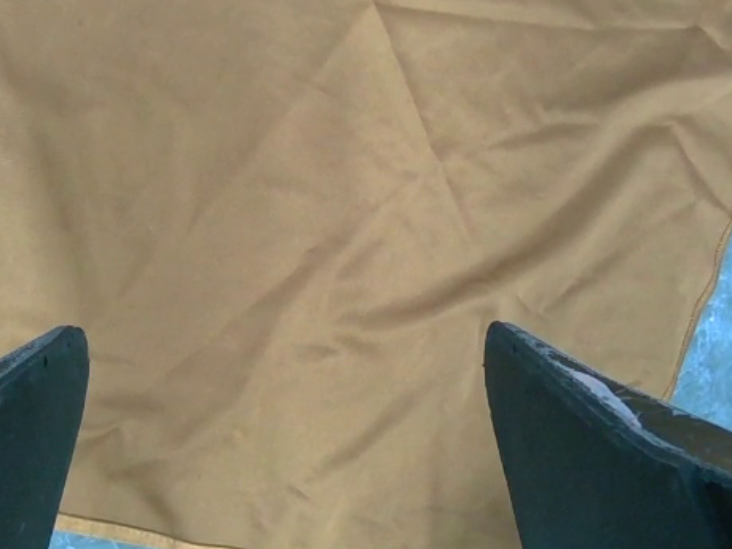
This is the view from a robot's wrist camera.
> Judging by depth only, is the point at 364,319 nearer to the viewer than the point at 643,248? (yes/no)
Yes.
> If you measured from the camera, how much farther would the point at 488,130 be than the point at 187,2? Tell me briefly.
Looks like 8 cm.
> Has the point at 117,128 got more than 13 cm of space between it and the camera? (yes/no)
Yes.
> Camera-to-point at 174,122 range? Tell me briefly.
31 cm.
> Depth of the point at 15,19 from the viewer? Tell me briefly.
Roughly 28 cm from the viewpoint.
